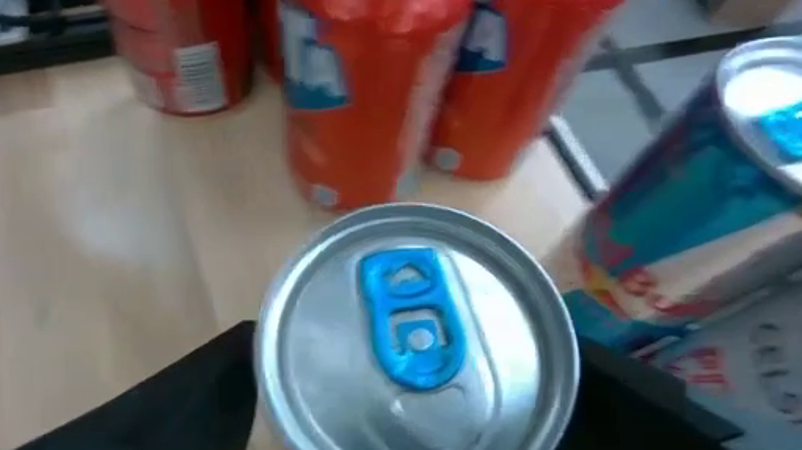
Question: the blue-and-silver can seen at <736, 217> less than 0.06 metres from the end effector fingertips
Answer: no

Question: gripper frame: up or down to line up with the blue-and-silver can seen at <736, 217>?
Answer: up

